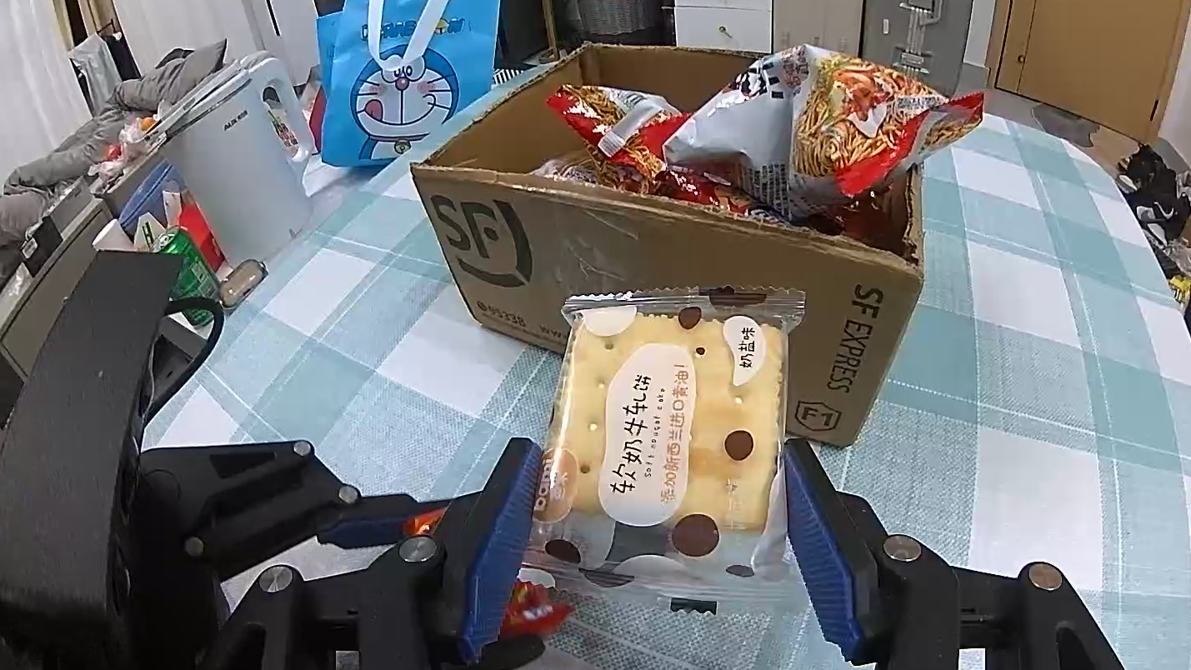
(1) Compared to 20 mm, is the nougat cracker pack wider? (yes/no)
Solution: yes
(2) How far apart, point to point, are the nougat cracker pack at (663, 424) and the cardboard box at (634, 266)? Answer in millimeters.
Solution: Looks like 90 mm.
